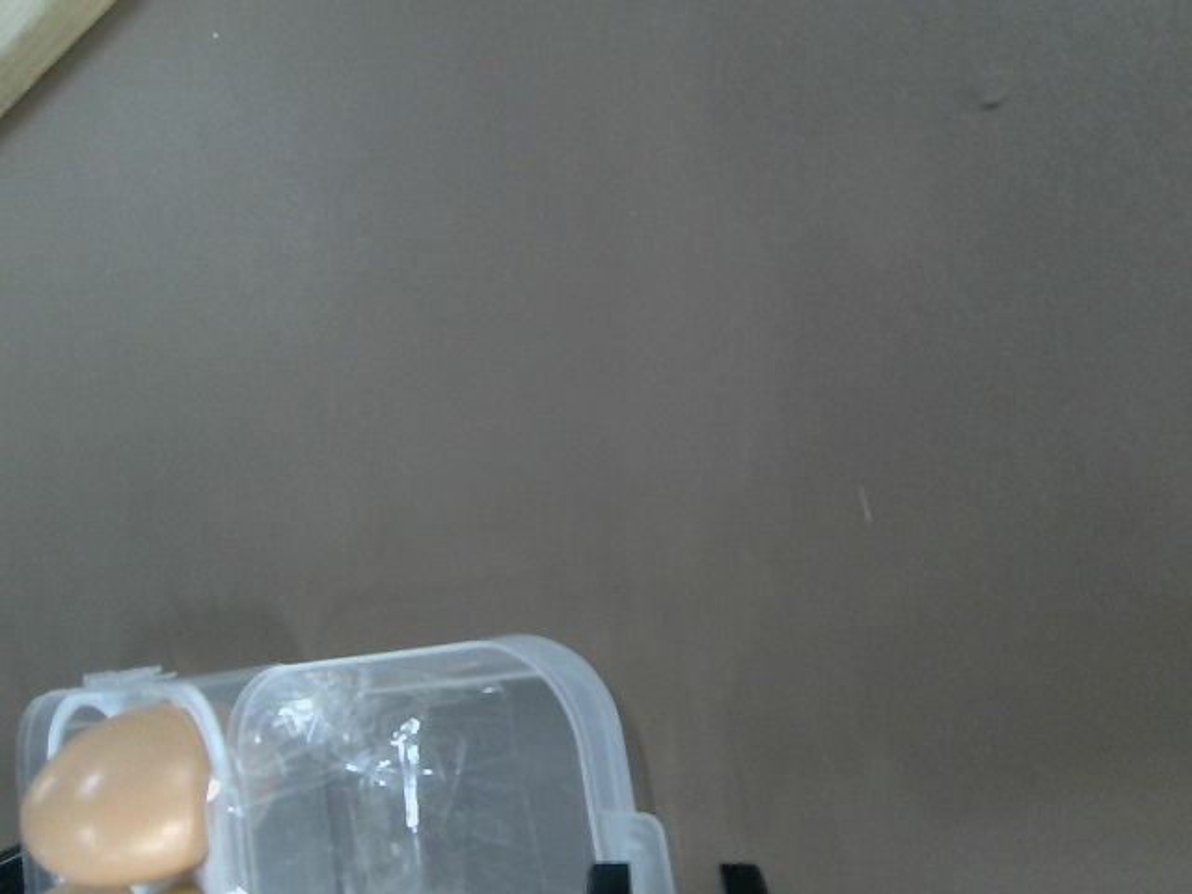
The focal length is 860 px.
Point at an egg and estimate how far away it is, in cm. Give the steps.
Pixel: (114, 818)
Edges: (21, 828), (209, 778)
Span in pixels = √((209 - 21)² + (828 - 778)²) = 195 px
Physical span ≈ 4.6 cm
Depth = focal length · physical span / span in pixels = 860 · 4.6 / 195 = 20.3 cm
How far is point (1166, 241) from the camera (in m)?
0.135
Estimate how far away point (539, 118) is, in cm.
20.4
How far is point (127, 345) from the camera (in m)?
0.303
